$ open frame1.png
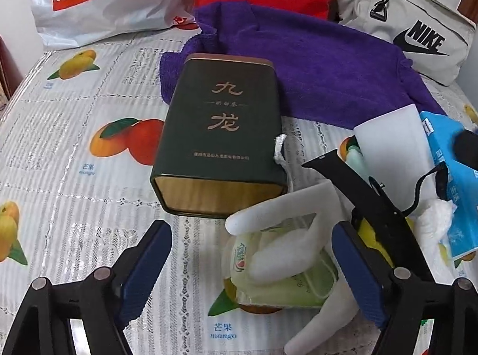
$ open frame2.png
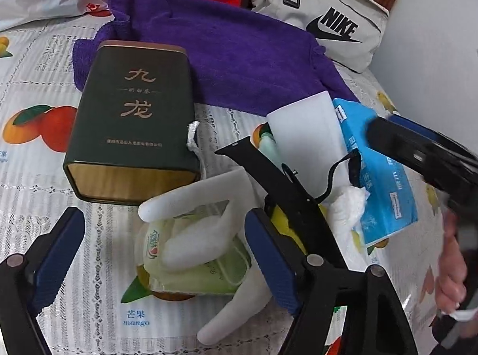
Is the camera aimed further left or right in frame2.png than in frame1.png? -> Right.
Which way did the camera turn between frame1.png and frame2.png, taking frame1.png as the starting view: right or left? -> Right.
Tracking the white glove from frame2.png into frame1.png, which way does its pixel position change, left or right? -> Right.
